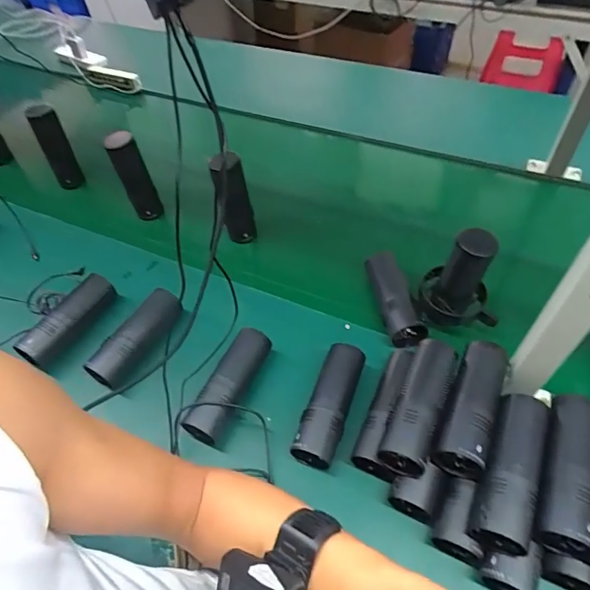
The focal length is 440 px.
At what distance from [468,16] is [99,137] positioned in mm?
1257

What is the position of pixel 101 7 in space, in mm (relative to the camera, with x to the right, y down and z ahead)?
(-900, -1338, 2062)

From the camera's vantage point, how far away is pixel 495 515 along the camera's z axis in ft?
1.421

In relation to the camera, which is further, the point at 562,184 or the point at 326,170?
the point at 326,170

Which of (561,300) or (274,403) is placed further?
(274,403)

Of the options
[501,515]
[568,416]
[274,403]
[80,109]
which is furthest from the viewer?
[80,109]

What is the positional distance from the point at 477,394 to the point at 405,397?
85 millimetres

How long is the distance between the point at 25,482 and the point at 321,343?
48.7 cm

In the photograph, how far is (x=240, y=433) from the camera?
0.600 metres

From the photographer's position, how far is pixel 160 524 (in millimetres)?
339

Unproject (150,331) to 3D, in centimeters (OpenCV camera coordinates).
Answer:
(-21.5, 5.5, 65.4)

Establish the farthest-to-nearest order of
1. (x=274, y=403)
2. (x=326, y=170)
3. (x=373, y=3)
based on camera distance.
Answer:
(x=373, y=3) → (x=326, y=170) → (x=274, y=403)

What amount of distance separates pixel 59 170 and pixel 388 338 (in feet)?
2.512

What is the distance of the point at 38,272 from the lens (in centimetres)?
80.5

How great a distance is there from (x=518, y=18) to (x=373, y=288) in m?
1.338

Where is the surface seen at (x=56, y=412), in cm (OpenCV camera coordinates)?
(-15.0, 7.4, 27.7)

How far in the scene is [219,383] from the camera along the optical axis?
58.6 centimetres

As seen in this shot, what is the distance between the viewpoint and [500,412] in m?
0.507

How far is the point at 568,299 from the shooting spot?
0.435m

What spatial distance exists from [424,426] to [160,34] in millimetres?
1626

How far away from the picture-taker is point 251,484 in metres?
0.372

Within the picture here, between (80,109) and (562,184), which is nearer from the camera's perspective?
(562,184)

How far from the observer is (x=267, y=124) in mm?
1145
